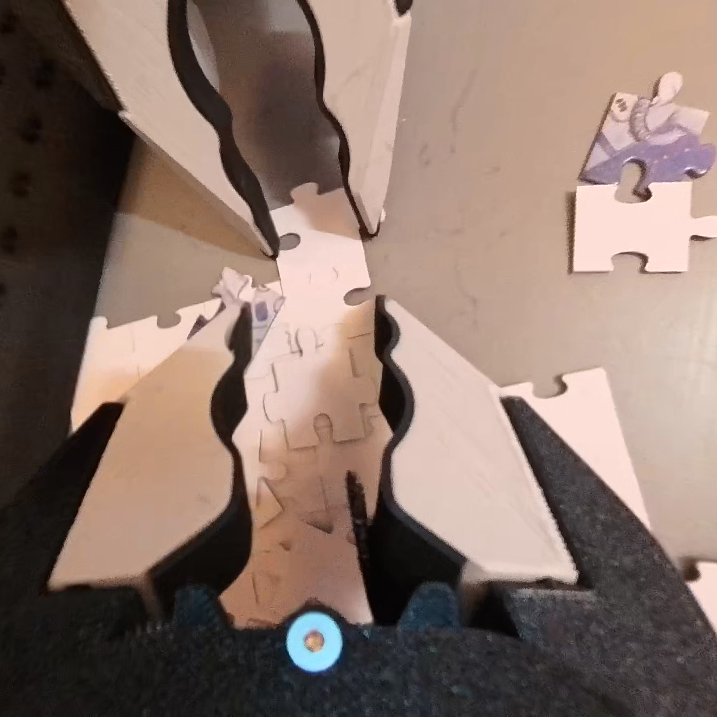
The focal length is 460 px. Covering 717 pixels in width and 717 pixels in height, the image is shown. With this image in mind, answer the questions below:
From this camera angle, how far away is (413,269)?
0.523ft

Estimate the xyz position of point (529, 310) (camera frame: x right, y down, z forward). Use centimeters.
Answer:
(5.5, -1.6, 15.3)

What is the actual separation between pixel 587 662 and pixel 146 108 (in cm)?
14.1

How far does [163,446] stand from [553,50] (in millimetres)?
175

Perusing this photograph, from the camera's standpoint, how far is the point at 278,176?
16.9cm

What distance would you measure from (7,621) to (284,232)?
139mm

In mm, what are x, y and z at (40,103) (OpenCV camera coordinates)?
(-121, -98, 162)

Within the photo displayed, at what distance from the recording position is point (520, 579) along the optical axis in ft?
0.21

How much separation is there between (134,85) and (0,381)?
0.12 meters

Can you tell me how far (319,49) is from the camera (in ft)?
0.36

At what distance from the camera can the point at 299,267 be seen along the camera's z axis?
0.541 ft

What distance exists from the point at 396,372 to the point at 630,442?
3.48 inches

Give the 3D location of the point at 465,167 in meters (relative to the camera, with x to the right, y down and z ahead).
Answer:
(0.036, -0.066, 0.160)

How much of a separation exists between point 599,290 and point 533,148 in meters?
0.05

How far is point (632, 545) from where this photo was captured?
0.230 feet

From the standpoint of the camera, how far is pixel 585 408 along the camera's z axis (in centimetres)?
14.9

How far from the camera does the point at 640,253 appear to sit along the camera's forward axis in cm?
14.9

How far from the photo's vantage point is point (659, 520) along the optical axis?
0.14m
